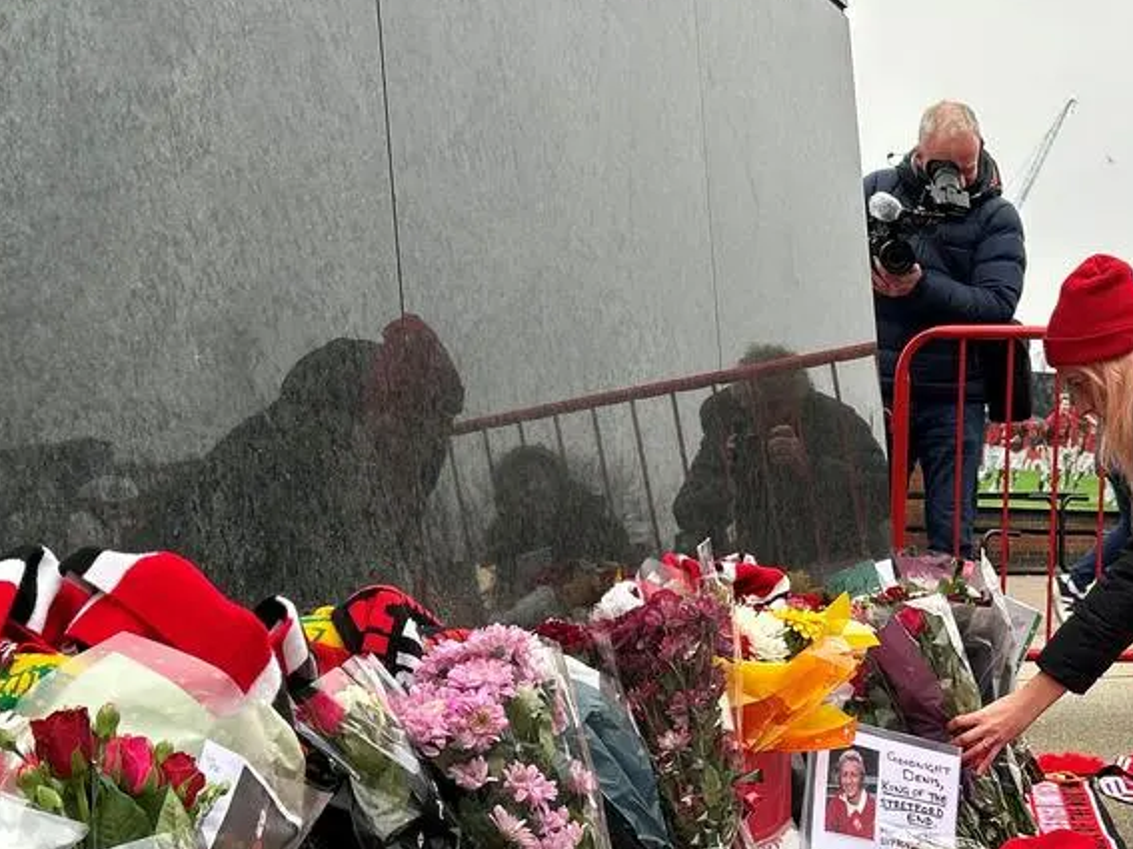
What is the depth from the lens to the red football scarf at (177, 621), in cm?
285.9
